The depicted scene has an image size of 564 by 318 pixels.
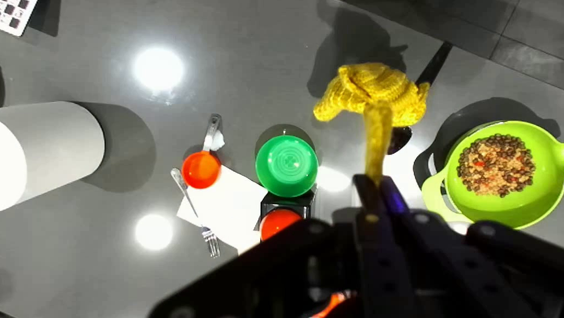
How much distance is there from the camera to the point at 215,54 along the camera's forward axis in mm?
781

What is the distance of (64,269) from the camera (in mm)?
968

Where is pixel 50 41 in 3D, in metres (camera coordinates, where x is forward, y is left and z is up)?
(0.840, 0.466, 0.238)

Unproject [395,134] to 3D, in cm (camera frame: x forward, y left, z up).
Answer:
(72.9, -21.0, 4.5)

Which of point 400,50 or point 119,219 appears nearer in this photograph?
point 400,50

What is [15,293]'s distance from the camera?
1.015 metres

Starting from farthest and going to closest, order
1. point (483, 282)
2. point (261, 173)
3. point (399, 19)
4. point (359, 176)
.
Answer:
point (399, 19) > point (261, 173) > point (359, 176) > point (483, 282)

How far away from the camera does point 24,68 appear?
2.839 feet

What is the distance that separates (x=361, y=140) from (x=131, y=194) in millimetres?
503

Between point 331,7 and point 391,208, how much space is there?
0.654m

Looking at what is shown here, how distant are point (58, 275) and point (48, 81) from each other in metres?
0.451

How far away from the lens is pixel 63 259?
96.2 centimetres

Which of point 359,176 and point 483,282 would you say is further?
point 359,176

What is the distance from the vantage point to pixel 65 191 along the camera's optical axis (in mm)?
917

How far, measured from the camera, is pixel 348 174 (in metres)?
0.780

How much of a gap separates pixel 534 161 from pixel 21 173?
864 mm

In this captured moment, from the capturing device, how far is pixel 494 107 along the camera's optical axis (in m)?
0.705

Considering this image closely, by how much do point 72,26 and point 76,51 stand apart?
0.159ft

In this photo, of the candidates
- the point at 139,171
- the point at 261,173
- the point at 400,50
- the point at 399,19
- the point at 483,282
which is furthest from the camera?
the point at 399,19

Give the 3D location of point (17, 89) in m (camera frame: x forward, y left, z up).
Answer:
(0.880, 0.556, 0.147)

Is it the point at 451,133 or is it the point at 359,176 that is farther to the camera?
the point at 451,133

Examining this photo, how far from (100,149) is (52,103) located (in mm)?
121

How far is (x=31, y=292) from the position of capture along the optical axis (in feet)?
3.291
